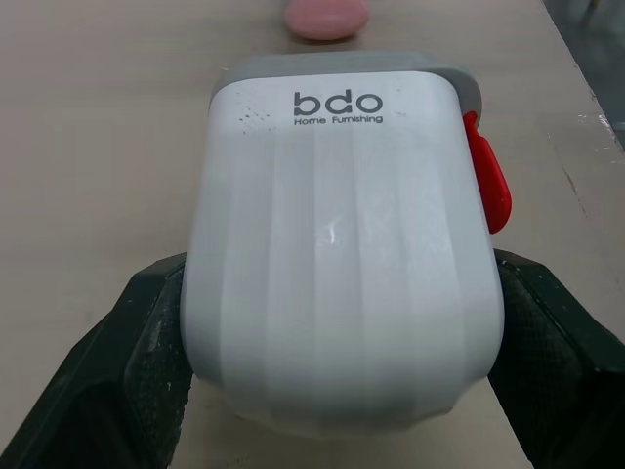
What's the camera depth reading for the spot at pixel column 104, row 325, in centimetres? Reply in plain English.
Approximately 6.3 centimeters.

How far off is the spot at pixel column 350, row 209 from whoever took this picture, in centimetres? Reply in plain English.
That's 7.2 centimeters.

Which of the spot at pixel column 324, row 44 and the spot at pixel column 447, row 234 is at the greater distance from the camera? Reply in plain English.
The spot at pixel column 324, row 44 is deeper.

Depth estimate for the spot at pixel column 283, row 192, please. I need it in centimetres. Reply in plain English.
I'd say 7.5 centimeters.

How far away does the spot at pixel column 125, row 309 sit from the point where this was shot, in centimetres? Reply in plain English.
Looks like 6.7 centimeters.

Quick one: depth of the spot at pixel column 449, row 369, in centimetres? Reply in plain English.
About 6.2 centimeters.

How far would I have to move to get from the spot at pixel column 447, row 234 to the spot at pixel column 125, row 309 in a straight line, in centimetres? Reply in plain English.
Around 5.9 centimeters, point to point.

